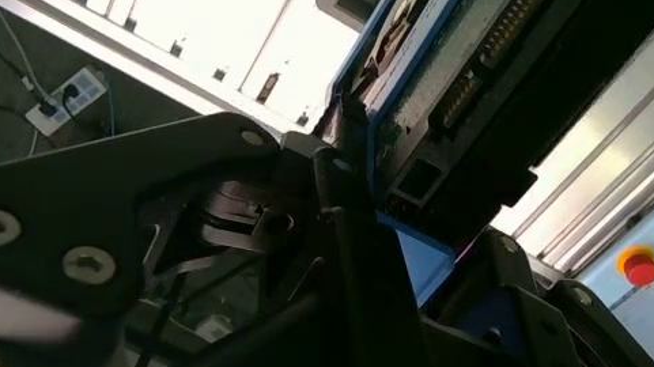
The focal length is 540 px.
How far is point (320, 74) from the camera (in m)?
0.46
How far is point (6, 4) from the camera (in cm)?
42.6
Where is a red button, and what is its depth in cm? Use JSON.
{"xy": [642, 269], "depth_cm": 49.1}
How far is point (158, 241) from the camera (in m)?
0.09
